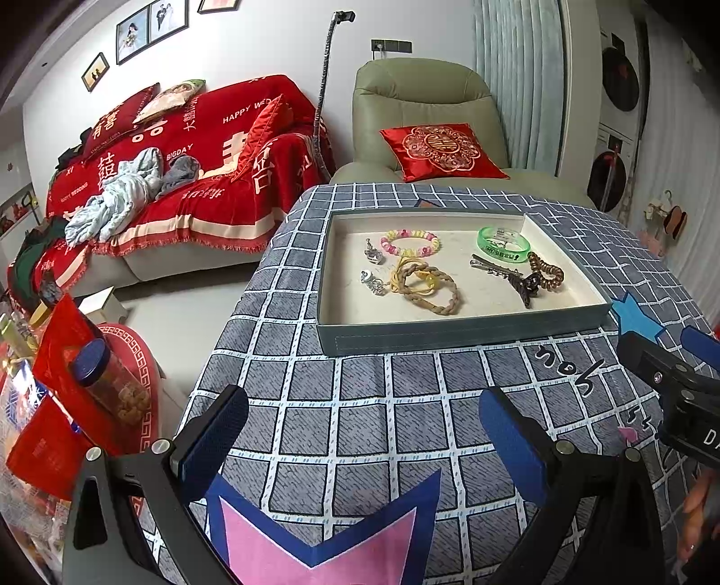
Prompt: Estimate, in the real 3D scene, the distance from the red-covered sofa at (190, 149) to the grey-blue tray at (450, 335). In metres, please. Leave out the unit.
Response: 1.710

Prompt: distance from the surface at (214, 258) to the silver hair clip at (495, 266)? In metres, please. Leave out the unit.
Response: 1.090

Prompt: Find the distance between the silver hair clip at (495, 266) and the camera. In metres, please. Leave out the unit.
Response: 0.284

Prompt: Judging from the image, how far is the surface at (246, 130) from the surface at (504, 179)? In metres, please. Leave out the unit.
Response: 1.297

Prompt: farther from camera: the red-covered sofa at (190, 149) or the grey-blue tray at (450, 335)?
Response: red-covered sofa

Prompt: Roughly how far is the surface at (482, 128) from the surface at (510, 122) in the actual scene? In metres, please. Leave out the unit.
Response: 0.209

